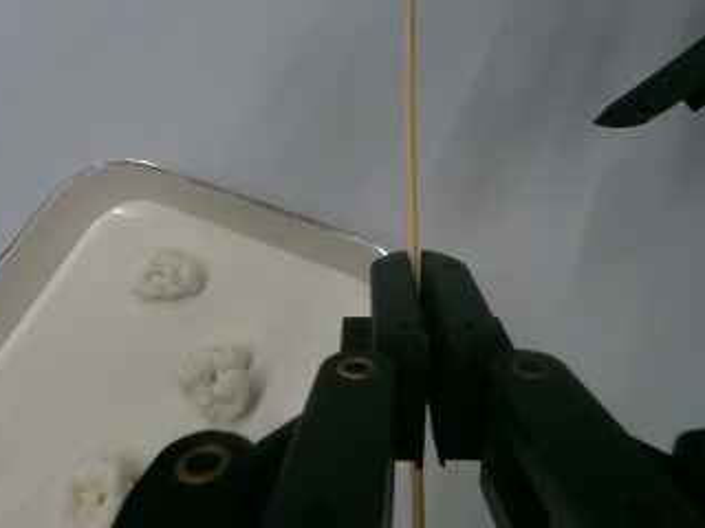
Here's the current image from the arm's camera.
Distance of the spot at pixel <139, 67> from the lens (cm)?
It's 23.8 centimeters away.

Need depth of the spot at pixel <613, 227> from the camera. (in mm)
Around 167 millimeters.

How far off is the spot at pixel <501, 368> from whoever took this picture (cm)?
Its depth is about 6.6 centimeters.

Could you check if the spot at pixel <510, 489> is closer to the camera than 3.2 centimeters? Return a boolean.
false

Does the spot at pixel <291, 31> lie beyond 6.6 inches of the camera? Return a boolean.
true

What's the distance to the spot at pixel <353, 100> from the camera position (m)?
It's 0.209 meters away.

